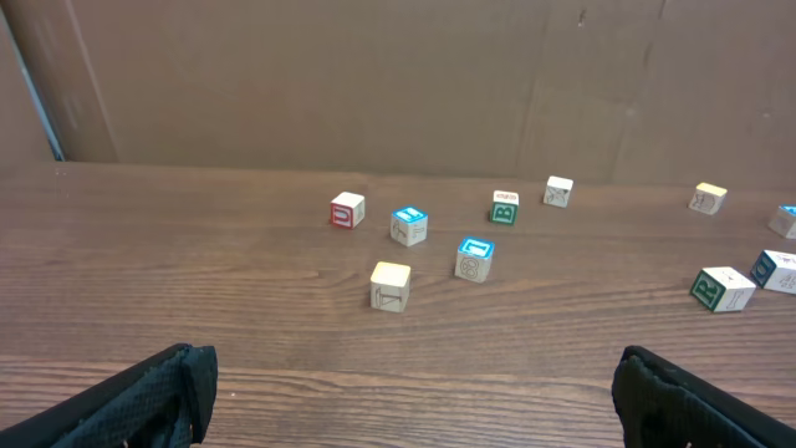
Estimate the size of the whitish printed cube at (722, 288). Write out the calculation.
True size: about 4.3 cm
Edge pixels: (710, 307), (735, 270)
Apparent size = sqrt((735 - 710)^2 + (307 - 270)^2) = 45 px
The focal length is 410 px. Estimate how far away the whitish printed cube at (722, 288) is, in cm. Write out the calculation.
Depth = focal length * true size / apparent size = 410 * 4.3 / 45 = 39.2 cm
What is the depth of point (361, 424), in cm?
26.1
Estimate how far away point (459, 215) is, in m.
0.514
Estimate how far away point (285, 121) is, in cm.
61.5
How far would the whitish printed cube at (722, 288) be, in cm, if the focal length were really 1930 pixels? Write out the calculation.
Depth = focal length * true size / apparent size = 1930 * 4.3 / 45 = 184.4 cm
